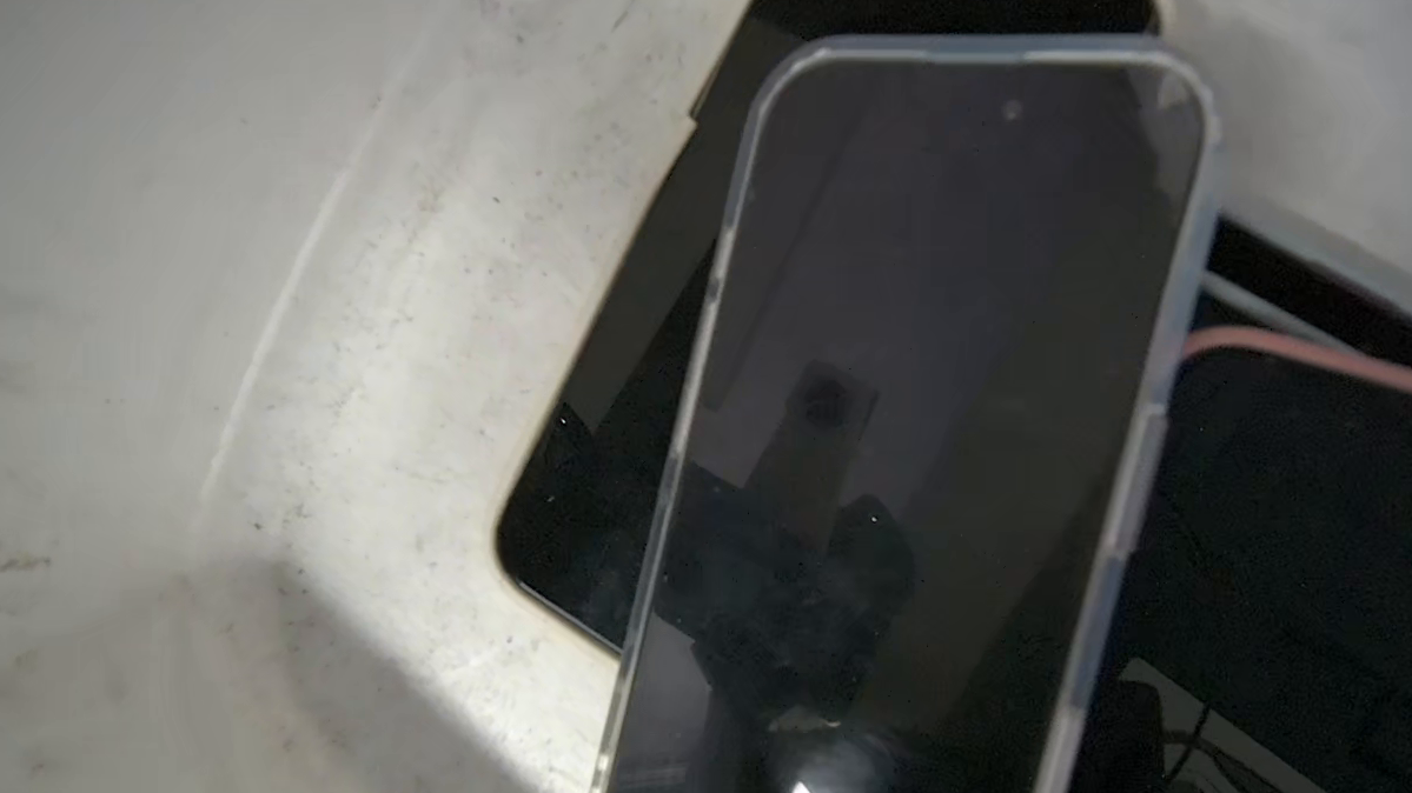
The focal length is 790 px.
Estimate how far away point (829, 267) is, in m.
0.145
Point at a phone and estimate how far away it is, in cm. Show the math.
Location: (968, 219)
Edge pixels: (661, 491), (1111, 597)
Size in pixels = sqrt((1111 - 661)^2 + (597 - 491)^2) = 462 px
True size ≈ 8.0 cm
Depth = focal length * true size / size in pixels = 790 * 8.0 / 462 = 13.7 cm
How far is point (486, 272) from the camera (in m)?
0.178
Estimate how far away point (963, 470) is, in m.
0.137
